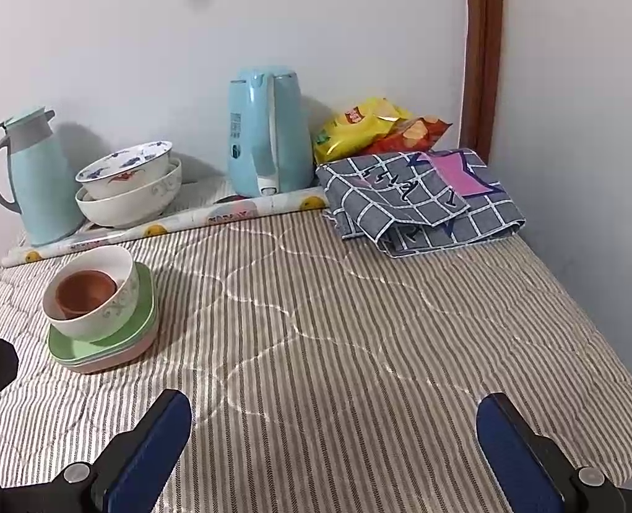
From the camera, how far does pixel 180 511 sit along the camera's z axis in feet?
0.778

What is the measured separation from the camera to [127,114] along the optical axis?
2.044ft

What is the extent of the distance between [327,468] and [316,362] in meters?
0.109

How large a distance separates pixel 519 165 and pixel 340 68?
38.5 cm

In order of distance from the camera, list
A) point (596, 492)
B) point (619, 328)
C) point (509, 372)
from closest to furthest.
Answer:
point (596, 492) < point (509, 372) < point (619, 328)

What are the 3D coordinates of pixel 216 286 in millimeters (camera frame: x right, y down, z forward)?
(-122, 35, 456)

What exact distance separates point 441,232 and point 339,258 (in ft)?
0.485

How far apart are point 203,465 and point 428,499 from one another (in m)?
0.184

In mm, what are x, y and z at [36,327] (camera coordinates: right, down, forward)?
(-384, 86, 412)

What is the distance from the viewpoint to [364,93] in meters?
0.694

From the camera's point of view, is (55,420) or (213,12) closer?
(55,420)

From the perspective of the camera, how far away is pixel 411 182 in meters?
0.542

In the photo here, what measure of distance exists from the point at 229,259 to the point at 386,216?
0.209 meters

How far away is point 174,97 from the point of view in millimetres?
629

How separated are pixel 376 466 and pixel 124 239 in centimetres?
49.0

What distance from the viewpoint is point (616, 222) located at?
1.384 feet

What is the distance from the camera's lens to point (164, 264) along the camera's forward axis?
1.637ft

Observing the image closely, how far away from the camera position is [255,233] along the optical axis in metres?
0.546

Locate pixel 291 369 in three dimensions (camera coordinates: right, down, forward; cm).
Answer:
(-2.3, 10.6, 35.1)

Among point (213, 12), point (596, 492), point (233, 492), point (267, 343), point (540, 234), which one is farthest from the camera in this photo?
point (540, 234)

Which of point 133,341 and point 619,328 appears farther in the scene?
point 619,328

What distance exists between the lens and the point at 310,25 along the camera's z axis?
603 millimetres

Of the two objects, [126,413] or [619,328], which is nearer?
[126,413]
